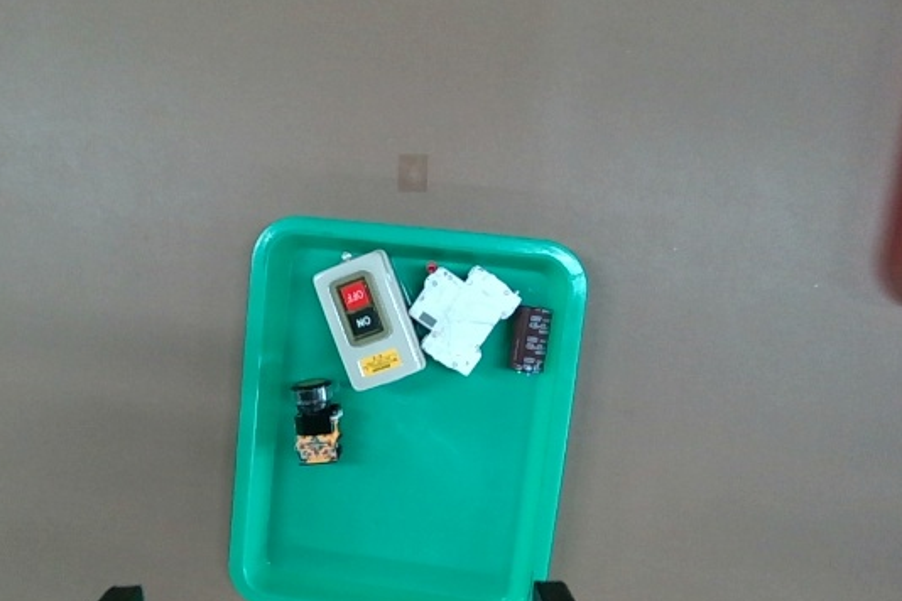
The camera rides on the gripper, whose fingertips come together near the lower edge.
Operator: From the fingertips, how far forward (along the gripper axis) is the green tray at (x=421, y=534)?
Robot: 38.5 cm
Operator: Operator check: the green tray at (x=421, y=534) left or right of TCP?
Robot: Right
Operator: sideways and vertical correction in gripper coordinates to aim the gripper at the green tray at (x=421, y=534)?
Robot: Right 4.2 cm, down 13.1 cm
